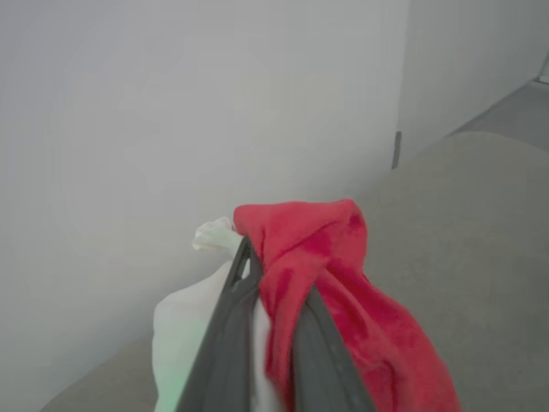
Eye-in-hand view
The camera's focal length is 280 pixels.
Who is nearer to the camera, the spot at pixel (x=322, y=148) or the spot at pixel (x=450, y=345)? The spot at pixel (x=450, y=345).
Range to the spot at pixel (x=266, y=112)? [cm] 45.5 centimeters.
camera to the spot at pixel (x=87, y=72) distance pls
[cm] 31.8 centimeters.
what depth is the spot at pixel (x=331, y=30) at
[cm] 43.3 centimeters.
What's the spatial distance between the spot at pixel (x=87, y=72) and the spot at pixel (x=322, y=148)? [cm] 39.7 centimeters.
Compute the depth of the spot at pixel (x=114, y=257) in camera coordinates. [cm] 46.2 centimeters.
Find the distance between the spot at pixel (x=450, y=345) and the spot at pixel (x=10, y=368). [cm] 70.8 centimeters.
